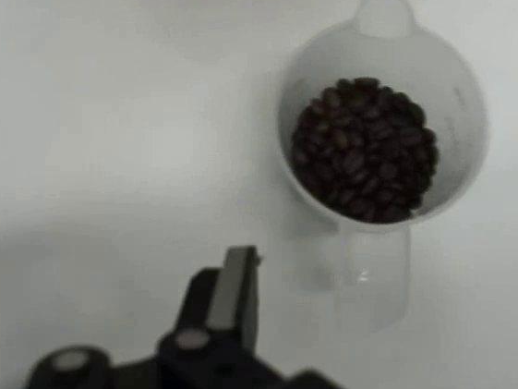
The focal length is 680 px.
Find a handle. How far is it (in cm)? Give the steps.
Pixel: (374, 251)
Endpoints: (337, 279), (408, 279)
Span in pixels = 408 - 337 = 71 px
Real span ≈ 3.6 cm
Depth = focal length · real span / span in pixels = 680 · 3.6 / 71 = 34.5 cm
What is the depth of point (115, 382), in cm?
10.7
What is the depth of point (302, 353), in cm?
33.5
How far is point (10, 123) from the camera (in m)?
0.357
